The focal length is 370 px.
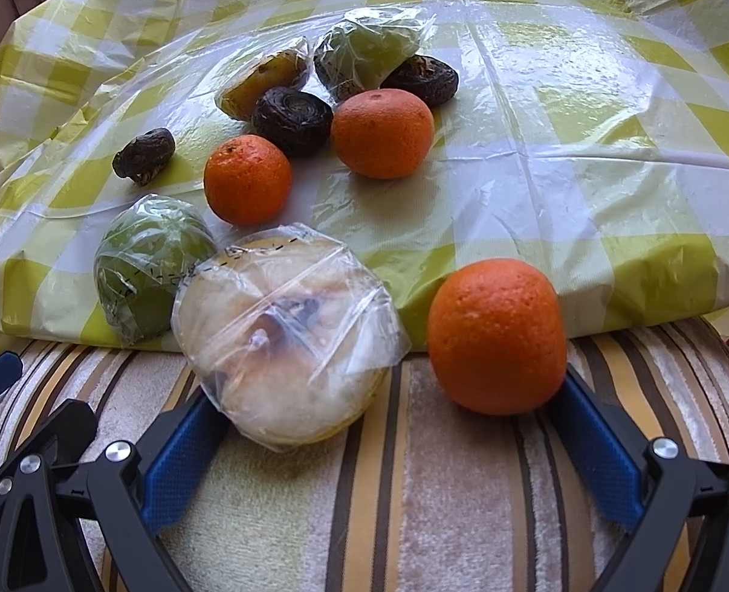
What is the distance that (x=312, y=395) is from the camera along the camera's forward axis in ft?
0.286

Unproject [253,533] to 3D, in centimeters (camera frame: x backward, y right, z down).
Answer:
(-8.0, -3.0, 6.2)

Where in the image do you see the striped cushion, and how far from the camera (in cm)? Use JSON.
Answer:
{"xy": [454, 505], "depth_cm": 7.9}

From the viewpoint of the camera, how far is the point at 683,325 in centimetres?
11.2

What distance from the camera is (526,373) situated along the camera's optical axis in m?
0.082

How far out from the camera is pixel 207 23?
0.372 meters

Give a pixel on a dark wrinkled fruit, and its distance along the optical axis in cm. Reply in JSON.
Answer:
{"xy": [144, 164], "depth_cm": 17.7}

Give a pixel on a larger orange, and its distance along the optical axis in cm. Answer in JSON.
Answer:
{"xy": [383, 134], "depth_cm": 12.8}

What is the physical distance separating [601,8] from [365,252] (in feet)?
1.215

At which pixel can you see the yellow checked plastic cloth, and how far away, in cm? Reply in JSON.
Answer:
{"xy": [636, 125], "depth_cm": 14.2}

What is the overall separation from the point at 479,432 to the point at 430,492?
0.021 m

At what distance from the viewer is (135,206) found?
5.11 inches

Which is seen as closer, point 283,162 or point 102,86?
point 283,162

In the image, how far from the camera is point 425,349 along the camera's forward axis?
0.115m

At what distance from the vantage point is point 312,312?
9.9 cm

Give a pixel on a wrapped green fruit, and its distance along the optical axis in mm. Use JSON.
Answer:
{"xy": [152, 276], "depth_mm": 121}

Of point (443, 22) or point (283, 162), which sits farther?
point (443, 22)

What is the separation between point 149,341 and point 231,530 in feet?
0.278

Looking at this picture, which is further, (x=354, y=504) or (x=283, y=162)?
(x=283, y=162)

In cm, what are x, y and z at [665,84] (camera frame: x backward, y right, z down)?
(-15.8, 20.2, -14.0)

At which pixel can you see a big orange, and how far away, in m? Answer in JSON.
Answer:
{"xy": [497, 336], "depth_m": 0.083}

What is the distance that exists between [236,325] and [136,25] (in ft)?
1.831

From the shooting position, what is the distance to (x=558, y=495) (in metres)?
0.074
